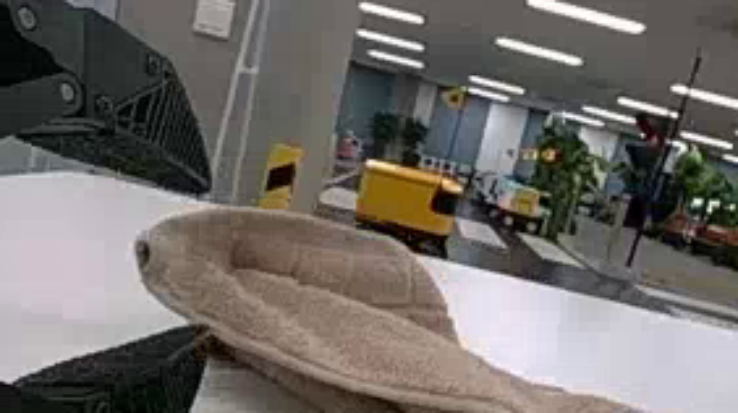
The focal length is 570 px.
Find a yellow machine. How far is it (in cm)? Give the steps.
Position in the image: (409, 197)
Endpoints: (360, 194), (455, 216)
Apparent span = √((455 - 360)² + (216 - 194)²) = 98 px
True span ≈ 69.3 cm
Distance from the camera = focal length · true span / apparent span = 570 · 69.3 / 98 = 403.1 cm
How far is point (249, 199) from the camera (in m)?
2.028
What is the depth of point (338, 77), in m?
2.521
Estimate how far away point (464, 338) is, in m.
0.405
